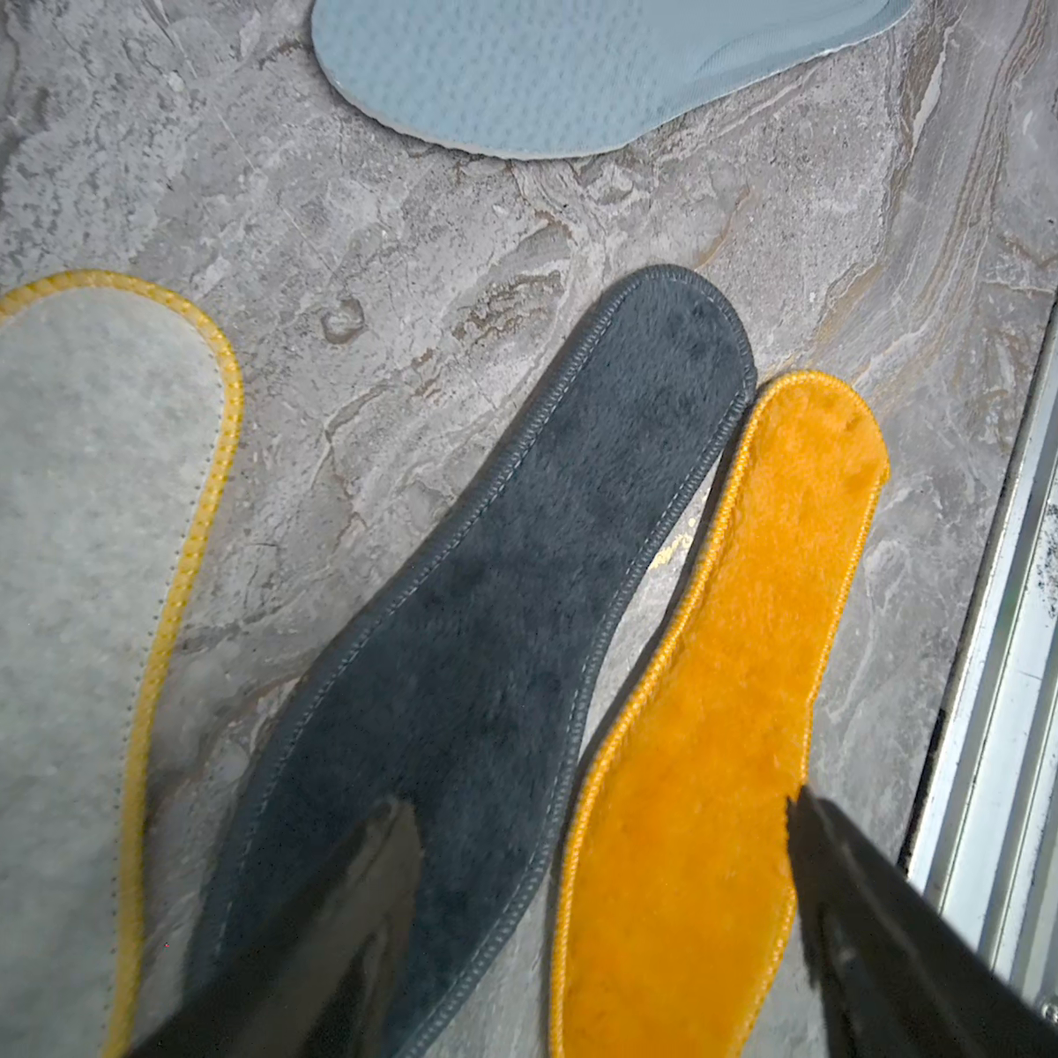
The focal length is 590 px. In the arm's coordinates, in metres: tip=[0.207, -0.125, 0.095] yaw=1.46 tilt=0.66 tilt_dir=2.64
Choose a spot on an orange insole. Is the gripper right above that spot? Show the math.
Orange insole: pixel (676, 909)
Where the gripper would land: (528, 723)
Offset right in the picture ≈ 0.046 m
Offset up in the picture ≈ -0.055 m
Picture right, in the arm's axes = (cos(yaw), sin(yaw)) = (cos(1.46), sin(1.46)) = (0.111, 0.994)
Picture up, in the arm's axes = (-sin(yaw), cos(yaw)) = (-0.994, 0.111)
Move = offset right * picture right + offset up * picture up = 0.046 * (0.111, 0.994) + (-0.055) * (-0.994, 0.111) = (0.060, 0.040) m
Target = tip + move = (0.207, -0.125) + (0.060, 0.040) = (0.267, -0.085) m
Length of the move = sqrt(0.060^2 + 0.040^2) = 0.072 m
Lined up (within 0.02 m)? 0.072 >= 0.02, so no
